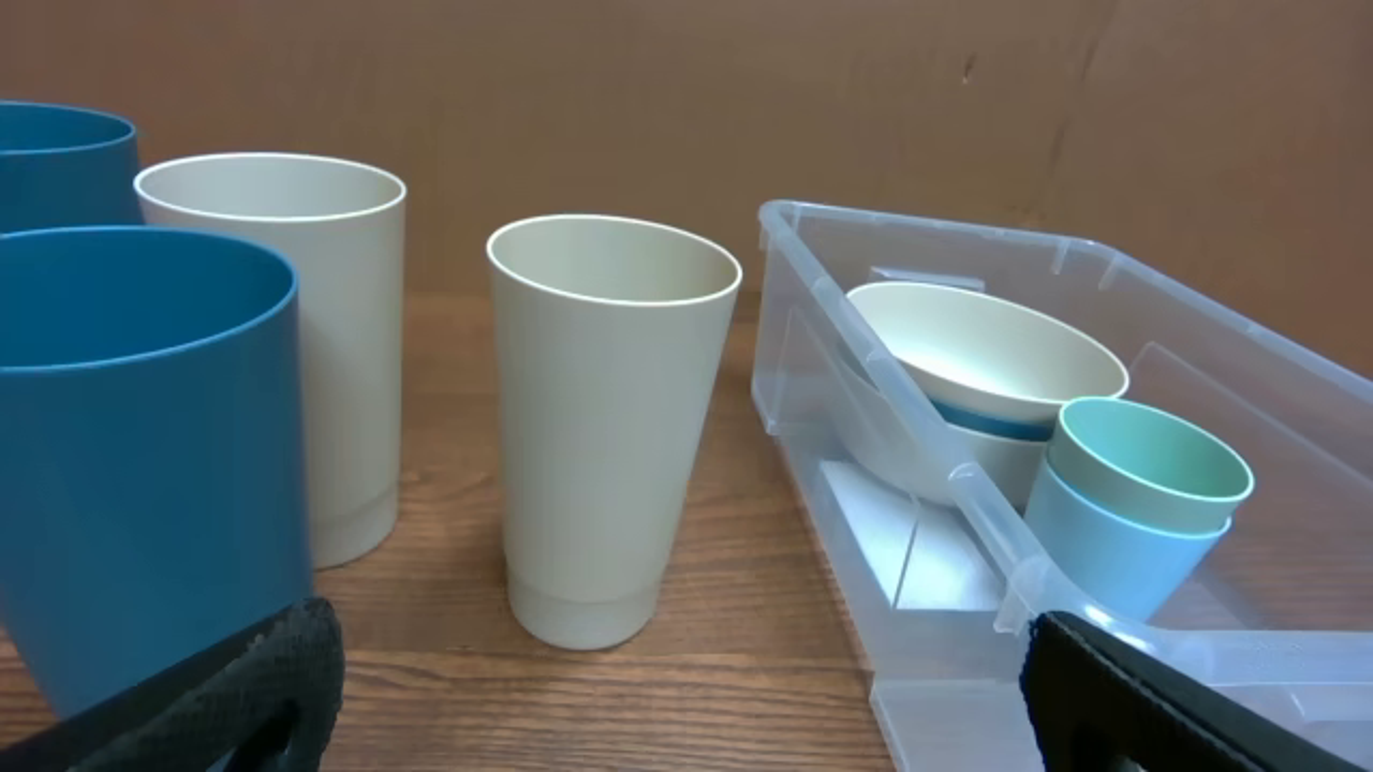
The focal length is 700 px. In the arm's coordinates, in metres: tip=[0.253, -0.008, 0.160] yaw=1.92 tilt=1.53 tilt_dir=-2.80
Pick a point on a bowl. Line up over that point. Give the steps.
Bowl: at (998, 363)
Where the gripper would land: below the picture
Gap right in the picture ≈ 0.236 m
Gap up in the picture ≈ 0.365 m
Picture right, in the arm's axes = (cos(yaw), sin(yaw)) = (cos(1.92), sin(1.92)) = (-0.342, 0.940)
Picture up, in the arm's axes = (-sin(yaw), cos(yaw)) = (-0.940, -0.342)
Move = gap right × picture right + gap up × picture up = 0.236 × (-0.342, 0.940) + 0.365 × (-0.940, -0.342) = (-0.424, 0.097) m
Goal = tip + move = (0.253, -0.008) + (-0.424, 0.097) = (-0.171, 0.089) m
Distance to move = √((-0.424)² + 0.097²) = 0.435 m
Lined up before moving (within 0.02 m)? 0.435 ≥ 0.02, so no
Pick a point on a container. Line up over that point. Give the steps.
Container: at (947, 571)
Where the gripper would land: below the picture
Gap right in the picture ≈ 0.106 m
Gap up in the picture ≈ 0.116 m
Picture right, in the arm's axes = (cos(yaw), sin(yaw)) = (cos(1.92), sin(1.92)) = (-0.342, 0.940)
Picture up, in the arm's axes = (-sin(yaw), cos(yaw)) = (-0.940, -0.342)
Move = gap right × picture right + gap up × picture up = 0.106 × (-0.342, 0.940) + 0.116 × (-0.940, -0.342) = (-0.145, 0.060) m
Goal = tip + move = (0.253, -0.008) + (-0.145, 0.060) = (0.108, 0.052) m
Distance to move = √((-0.145)² + 0.060²) = 0.157 m
Lined up before moving (within 0.02 m)? 0.157 ≥ 0.02, so no
